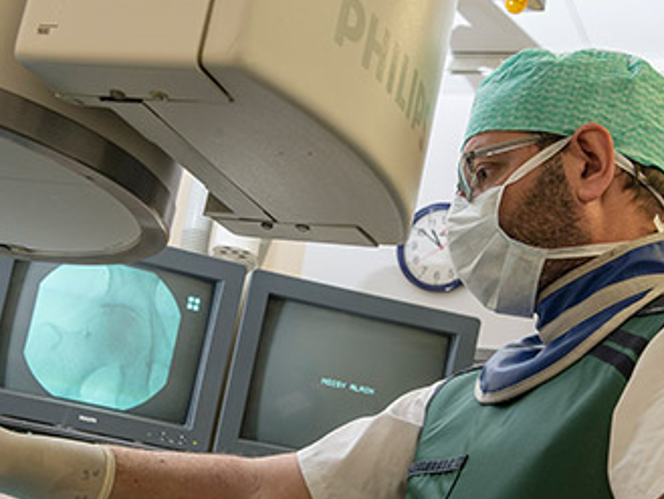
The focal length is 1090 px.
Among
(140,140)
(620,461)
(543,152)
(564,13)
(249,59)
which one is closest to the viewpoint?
(249,59)

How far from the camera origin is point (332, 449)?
1.61 meters

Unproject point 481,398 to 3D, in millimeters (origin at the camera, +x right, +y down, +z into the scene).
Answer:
(205, 204, 1486)

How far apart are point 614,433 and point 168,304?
222cm

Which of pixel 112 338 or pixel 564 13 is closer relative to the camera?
pixel 112 338

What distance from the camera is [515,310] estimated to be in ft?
5.32

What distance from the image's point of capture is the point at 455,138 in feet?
14.9

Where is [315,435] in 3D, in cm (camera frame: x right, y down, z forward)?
(-5, 56, 329)

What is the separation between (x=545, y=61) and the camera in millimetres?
1548

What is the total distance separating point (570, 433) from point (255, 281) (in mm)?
2165

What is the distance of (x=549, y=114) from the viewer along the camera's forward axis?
5.02 feet

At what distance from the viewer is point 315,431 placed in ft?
10.8

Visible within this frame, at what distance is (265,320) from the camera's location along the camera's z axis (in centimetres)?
331

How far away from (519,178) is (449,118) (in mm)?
3105

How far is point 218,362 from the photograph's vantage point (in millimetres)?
3240

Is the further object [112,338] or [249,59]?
[112,338]

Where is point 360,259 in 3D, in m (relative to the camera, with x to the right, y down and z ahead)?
(0.12, 0.04, 4.47)

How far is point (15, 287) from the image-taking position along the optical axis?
3090mm

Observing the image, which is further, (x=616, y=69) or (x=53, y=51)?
(x=616, y=69)

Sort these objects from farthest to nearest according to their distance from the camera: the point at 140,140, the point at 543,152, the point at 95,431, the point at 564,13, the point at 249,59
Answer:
the point at 564,13 > the point at 95,431 > the point at 543,152 > the point at 140,140 > the point at 249,59

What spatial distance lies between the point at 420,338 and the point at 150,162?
2.60 m

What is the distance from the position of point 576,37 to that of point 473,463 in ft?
9.85

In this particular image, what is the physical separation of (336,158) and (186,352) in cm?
256
